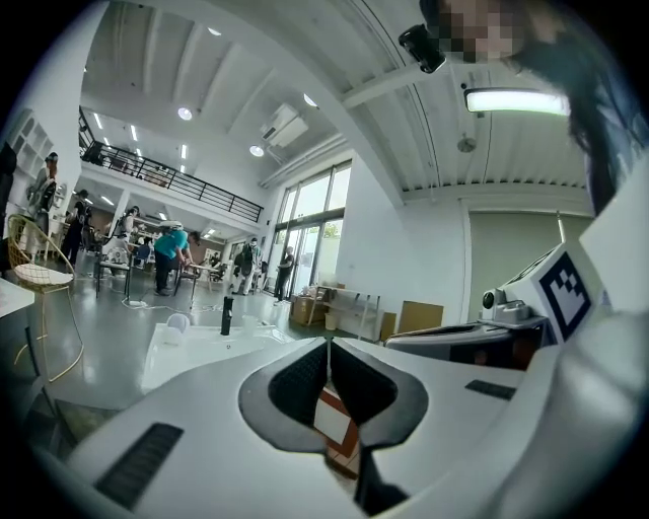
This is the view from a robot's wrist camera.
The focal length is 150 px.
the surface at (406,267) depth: 7.7 feet.
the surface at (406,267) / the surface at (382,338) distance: 4.0 feet.
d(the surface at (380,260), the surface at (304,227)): 9.0 feet.
